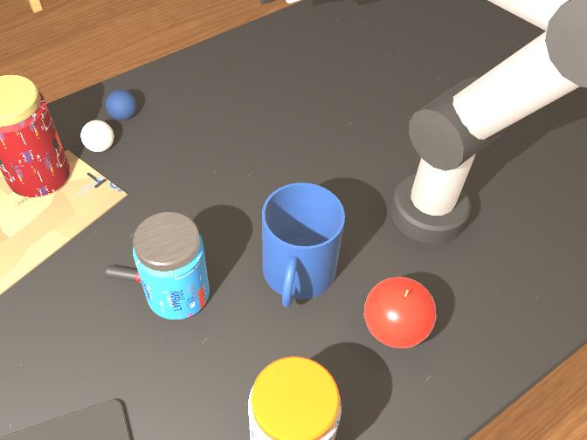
Estimate the real-world distance between the battery at x=123, y=273 and the jar at x=294, y=402. Give it in centimetres. Return JSON.
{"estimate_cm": 28.4}

How far is the battery at x=123, y=273 from me, looking through this camera? Give it in centimetres. Return JSON.
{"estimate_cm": 70.9}

Measure how far the spot at x=61, y=122 and the ball at x=120, y=105 are from each other. Give it in centimetres. Return JSON.
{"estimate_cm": 9.8}

Of the ball at x=120, y=105 and the jar at x=294, y=402, which one is farther from the camera? Return JSON.
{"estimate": "ball"}

What distance separates the spot at x=17, y=385 from the spot at x=310, y=292? Give it in centimetres. Return JSON.
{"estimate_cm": 32.7}

Depth of the spot at x=145, y=270 from the viewer? Give it in centimetres. Return JSON.
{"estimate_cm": 61.6}

Checking: how far is the spot at x=217, y=139 from my camera right now? Give it in centimetres. Return JSON.
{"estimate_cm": 86.1}

Can you tell how far the spot at x=61, y=122 is from the camera? Give it in centimetres. Return JSON.
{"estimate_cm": 87.1}

